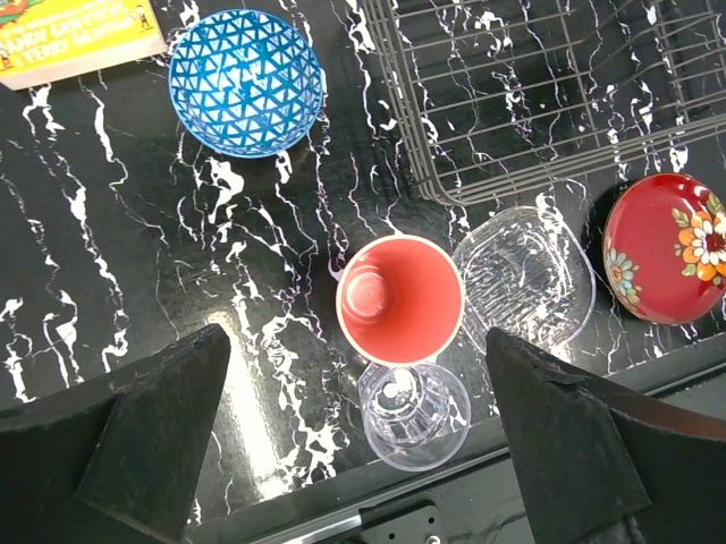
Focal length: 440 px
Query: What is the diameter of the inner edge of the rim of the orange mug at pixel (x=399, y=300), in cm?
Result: 8
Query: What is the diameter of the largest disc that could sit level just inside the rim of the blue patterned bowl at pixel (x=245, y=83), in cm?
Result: 11
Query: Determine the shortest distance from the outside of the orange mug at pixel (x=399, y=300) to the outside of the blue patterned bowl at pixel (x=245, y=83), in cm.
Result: 10
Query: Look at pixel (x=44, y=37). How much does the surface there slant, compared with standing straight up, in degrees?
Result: 89
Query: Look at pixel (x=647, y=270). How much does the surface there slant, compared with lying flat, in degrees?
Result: 2
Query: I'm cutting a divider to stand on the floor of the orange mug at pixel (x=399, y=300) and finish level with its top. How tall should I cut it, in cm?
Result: 13
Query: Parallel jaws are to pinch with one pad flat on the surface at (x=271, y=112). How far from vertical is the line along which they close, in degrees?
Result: 13
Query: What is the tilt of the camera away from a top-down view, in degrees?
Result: 10
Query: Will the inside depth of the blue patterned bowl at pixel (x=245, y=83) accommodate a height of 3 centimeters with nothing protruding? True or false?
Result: True.
